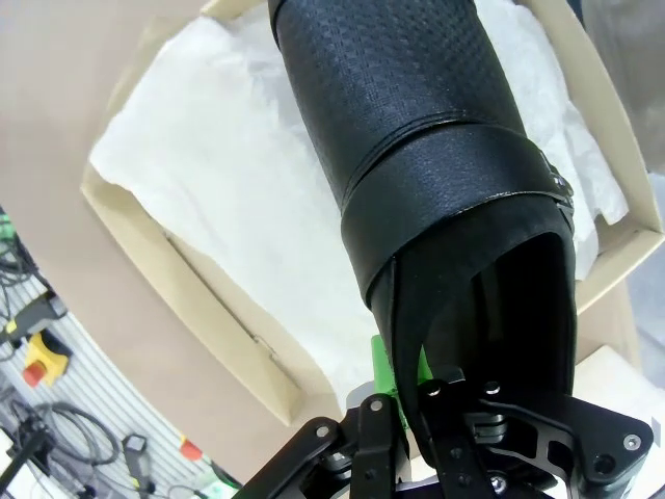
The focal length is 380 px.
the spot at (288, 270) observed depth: 11.9 inches.
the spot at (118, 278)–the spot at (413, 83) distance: 16.1 inches.
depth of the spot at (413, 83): 3.8 inches.
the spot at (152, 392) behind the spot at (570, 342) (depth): 13.7 inches.
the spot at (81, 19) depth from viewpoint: 11.2 inches.
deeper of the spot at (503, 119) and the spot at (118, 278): The spot at (118, 278).
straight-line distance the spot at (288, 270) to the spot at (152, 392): 12.3 inches.
